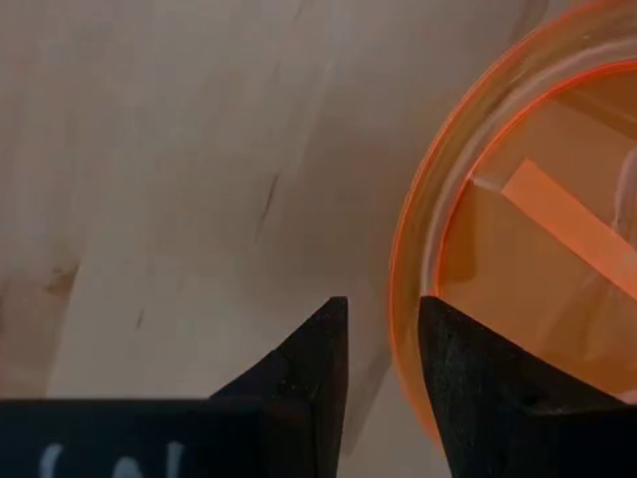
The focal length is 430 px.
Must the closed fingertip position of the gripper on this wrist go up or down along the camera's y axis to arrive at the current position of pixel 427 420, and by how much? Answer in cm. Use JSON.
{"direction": "down", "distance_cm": 3.9}

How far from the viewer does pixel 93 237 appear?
0.373 feet

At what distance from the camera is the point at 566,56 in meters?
0.106

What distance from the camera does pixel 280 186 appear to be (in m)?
0.114

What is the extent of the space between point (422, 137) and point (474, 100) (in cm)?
1.6

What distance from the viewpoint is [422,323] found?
0.316 feet

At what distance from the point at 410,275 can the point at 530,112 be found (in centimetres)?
5.4

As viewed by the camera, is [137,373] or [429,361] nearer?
[429,361]

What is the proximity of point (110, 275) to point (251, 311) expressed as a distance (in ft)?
0.124

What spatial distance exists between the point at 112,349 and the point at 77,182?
0.152 feet

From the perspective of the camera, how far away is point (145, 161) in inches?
4.32

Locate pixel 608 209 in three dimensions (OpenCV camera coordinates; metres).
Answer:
(0.082, -0.008, 0.114)

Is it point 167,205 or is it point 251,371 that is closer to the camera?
point 251,371

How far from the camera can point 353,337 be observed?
0.127 metres

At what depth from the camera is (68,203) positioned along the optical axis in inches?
4.38

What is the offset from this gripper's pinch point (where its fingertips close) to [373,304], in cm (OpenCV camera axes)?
(-0.2, -0.1, 1.6)

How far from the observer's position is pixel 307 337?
3.11 inches

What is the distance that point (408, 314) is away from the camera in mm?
125

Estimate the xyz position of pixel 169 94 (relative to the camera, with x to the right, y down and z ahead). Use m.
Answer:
(-0.036, -0.035, 0.106)

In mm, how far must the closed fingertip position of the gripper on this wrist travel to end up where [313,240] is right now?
29

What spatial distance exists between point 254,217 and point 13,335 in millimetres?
71

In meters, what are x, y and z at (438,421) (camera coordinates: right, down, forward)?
(0.025, 0.038, 0.087)

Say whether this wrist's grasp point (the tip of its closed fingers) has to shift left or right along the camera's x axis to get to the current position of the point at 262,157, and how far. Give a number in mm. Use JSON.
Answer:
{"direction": "left", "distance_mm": 32}

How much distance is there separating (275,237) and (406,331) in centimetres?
4.8

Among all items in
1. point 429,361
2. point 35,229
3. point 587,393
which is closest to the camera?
point 587,393

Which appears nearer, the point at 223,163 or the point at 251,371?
the point at 251,371

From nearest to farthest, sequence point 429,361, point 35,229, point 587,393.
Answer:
1. point 587,393
2. point 429,361
3. point 35,229
